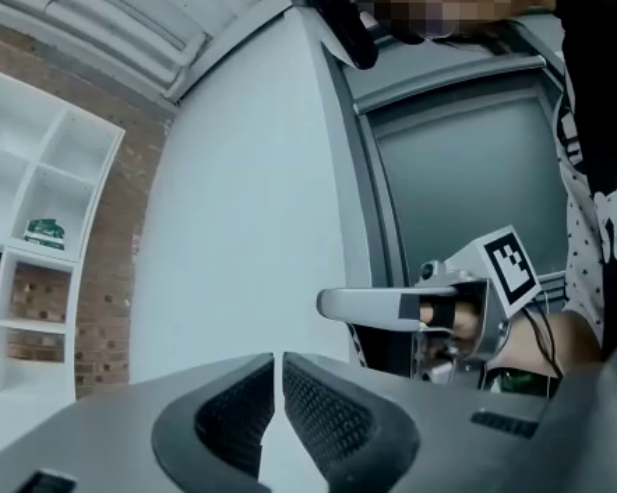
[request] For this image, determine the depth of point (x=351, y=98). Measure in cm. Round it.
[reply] 85
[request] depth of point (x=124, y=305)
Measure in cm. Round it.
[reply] 83
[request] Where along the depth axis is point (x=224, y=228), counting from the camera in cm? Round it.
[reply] 60
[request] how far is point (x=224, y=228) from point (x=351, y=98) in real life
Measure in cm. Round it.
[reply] 81
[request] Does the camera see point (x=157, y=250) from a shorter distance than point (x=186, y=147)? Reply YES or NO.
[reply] YES
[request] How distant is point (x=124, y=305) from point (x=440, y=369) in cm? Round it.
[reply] 128
